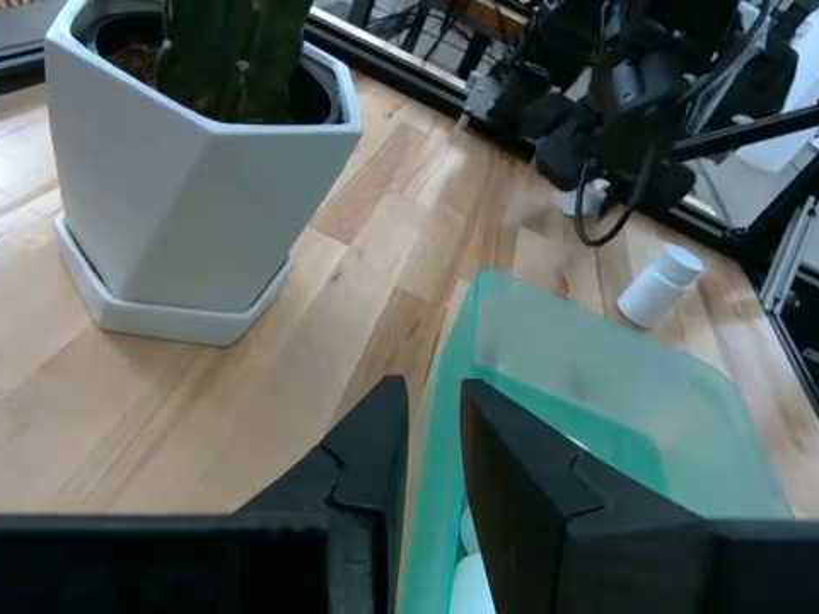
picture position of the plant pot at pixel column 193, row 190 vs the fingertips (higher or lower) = Higher
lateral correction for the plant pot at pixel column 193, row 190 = Left
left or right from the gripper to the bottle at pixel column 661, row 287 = Right
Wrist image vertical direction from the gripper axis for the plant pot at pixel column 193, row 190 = Up
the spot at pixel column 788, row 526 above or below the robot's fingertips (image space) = Below
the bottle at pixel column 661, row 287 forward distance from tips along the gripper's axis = 0.361 m
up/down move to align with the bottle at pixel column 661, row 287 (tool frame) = 0.088 m down
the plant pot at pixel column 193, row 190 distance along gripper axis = 0.131 m
